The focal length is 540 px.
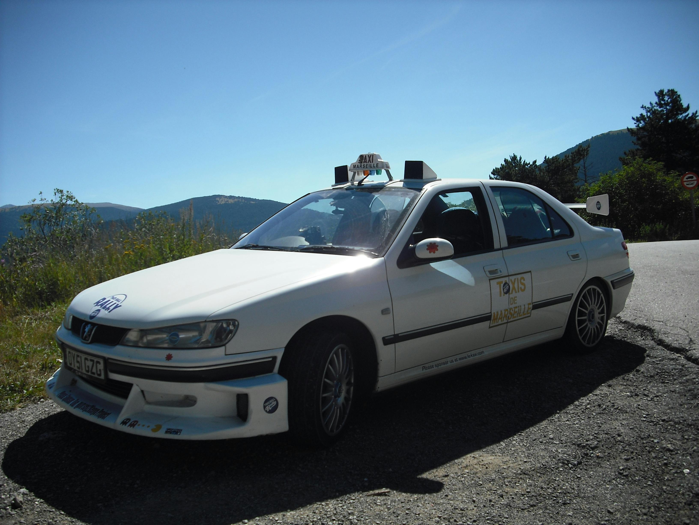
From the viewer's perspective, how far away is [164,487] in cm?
271

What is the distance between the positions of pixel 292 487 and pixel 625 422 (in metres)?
2.17

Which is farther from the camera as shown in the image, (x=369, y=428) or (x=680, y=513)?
(x=369, y=428)

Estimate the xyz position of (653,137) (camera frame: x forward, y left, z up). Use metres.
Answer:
(52.19, -29.37, 12.08)

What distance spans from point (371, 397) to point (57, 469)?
1.83m

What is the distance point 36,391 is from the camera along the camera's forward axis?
163 inches

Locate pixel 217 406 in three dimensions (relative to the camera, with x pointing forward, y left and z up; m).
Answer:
(2.76, 0.67, -0.73)

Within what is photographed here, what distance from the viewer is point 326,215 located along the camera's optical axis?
413cm

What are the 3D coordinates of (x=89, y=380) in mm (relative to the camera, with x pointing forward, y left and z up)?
(3113, 1496, -677)

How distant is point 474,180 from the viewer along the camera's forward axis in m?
4.38

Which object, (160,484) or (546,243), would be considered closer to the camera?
(160,484)

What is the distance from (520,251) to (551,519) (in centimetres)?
228

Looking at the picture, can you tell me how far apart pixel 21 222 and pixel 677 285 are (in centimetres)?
4144

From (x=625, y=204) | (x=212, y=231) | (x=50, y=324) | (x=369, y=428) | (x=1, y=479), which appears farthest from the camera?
(x=625, y=204)

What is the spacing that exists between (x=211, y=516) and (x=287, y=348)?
2.93 feet

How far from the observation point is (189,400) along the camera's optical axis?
2.79 metres

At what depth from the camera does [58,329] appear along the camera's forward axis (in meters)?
3.41

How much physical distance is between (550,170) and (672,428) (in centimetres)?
5193

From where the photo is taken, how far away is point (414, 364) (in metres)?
3.55

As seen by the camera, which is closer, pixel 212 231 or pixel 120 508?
pixel 120 508

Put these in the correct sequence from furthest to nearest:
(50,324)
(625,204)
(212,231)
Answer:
(625,204)
(212,231)
(50,324)

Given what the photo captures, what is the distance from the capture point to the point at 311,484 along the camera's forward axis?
8.97 feet

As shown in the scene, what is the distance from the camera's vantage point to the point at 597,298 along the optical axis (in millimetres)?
4965
